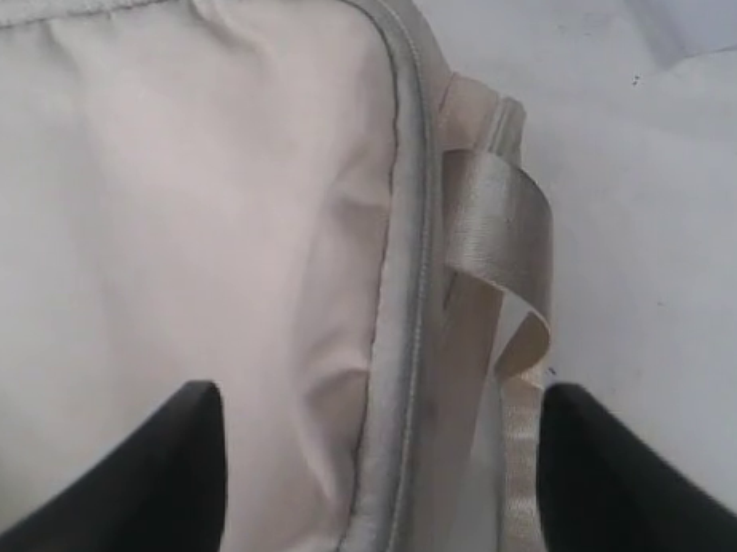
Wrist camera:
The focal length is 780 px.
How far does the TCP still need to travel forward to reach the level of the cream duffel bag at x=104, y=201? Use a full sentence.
Projected onto the approach axis, the distance from the fingertips to the cream duffel bag at x=104, y=201 comes to 3.4 in.
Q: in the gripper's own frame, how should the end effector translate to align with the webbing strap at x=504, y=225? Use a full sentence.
To face the webbing strap at x=504, y=225 head-on, the hand should translate 1.3 in right and 0.0 in up.
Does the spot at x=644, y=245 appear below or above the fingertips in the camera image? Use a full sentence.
The spot at x=644, y=245 appears above the fingertips in the camera image.
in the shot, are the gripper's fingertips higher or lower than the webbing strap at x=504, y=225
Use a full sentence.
In the shot, the gripper's fingertips appear lower than the webbing strap at x=504, y=225.
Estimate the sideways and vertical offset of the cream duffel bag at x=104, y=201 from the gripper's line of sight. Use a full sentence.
The horizontal and vertical correction to target the cream duffel bag at x=104, y=201 is 2.7 in left and 0.4 in up.
